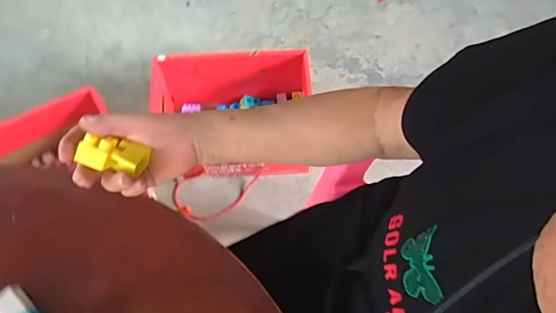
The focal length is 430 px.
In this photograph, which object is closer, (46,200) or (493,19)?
(46,200)

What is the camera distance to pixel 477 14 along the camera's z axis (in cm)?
131.3

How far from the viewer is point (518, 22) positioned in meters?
1.361

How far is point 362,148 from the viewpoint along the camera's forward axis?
0.439 metres

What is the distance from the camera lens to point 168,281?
46.9 centimetres

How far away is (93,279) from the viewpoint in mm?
463

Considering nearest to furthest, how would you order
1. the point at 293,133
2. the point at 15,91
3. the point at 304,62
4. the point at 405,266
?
the point at 405,266 < the point at 293,133 < the point at 304,62 < the point at 15,91

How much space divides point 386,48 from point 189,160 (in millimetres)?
979

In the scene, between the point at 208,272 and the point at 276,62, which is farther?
the point at 276,62

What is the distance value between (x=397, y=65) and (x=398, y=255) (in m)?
1.009

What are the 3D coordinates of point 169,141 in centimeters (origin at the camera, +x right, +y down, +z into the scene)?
(-10.8, -1.5, 42.5)

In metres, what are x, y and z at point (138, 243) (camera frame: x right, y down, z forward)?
(-0.158, 0.098, 0.481)

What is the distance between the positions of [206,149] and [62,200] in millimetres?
189

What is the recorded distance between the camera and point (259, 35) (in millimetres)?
1306

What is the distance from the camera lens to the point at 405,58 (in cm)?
125.5

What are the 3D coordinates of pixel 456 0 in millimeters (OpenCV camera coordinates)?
(559, -489, 1333)

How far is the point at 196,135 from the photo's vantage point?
43.3 centimetres

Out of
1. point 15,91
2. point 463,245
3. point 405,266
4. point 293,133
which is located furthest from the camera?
point 15,91

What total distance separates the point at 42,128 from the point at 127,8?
0.494 metres

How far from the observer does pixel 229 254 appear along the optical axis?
48.3 centimetres

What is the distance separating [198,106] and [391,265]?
906 millimetres

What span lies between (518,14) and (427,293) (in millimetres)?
1356

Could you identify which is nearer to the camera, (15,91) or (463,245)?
(463,245)
